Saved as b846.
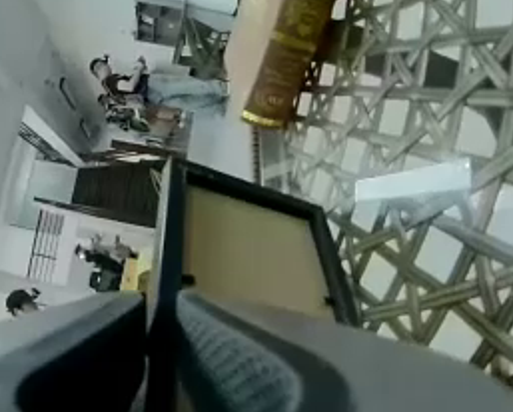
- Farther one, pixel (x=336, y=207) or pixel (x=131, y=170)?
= pixel (x=131, y=170)
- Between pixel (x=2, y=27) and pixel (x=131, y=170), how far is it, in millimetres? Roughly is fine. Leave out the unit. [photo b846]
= 4089
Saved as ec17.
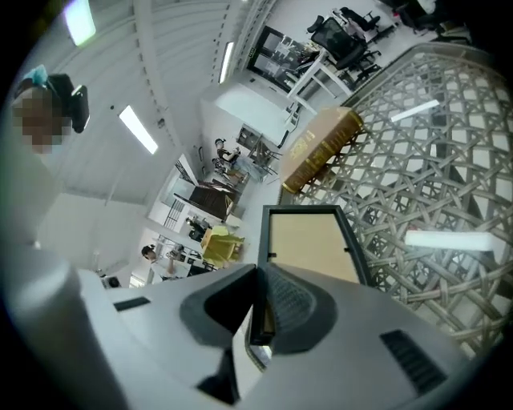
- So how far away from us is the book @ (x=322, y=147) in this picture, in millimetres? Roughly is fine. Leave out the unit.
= 205
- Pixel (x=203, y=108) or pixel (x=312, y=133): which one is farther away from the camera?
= pixel (x=203, y=108)
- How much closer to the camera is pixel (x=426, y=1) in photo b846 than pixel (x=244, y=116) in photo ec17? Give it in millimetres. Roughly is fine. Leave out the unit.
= 2741
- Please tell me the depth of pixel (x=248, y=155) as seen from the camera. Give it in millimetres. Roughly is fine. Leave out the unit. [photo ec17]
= 3689
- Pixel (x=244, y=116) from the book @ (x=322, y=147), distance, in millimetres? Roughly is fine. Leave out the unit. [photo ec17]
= 3552
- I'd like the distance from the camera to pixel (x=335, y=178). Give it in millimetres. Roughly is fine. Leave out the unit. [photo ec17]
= 204
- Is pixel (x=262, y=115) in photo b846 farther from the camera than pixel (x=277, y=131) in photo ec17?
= nope
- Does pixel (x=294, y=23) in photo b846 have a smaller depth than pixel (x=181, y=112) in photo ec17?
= yep
